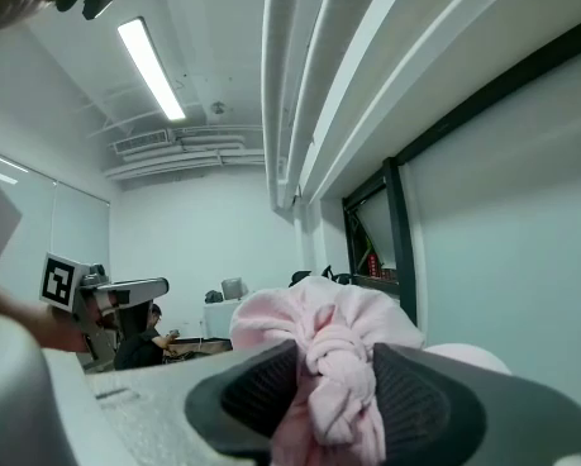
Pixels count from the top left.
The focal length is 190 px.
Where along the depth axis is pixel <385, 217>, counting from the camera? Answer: About 59.1 in from the camera.
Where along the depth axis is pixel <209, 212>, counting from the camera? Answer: About 121.0 in from the camera.
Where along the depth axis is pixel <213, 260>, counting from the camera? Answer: About 117.7 in from the camera.
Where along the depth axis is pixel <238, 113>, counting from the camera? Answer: About 104.9 in from the camera.
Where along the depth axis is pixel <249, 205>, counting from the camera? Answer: About 123.7 in from the camera.
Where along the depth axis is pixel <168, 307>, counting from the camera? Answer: About 111.2 in from the camera.
